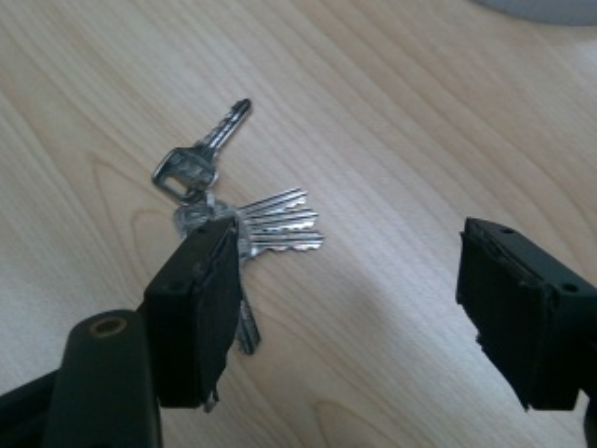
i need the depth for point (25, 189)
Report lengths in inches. Around 6.5 inches.
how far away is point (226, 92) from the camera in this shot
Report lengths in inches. Around 6.9 inches.
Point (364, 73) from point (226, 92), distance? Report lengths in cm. Around 6.0 centimeters.
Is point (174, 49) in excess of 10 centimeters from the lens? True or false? True.
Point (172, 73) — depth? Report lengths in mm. Around 176 millimeters.
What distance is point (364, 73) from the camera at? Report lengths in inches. Around 7.0 inches.
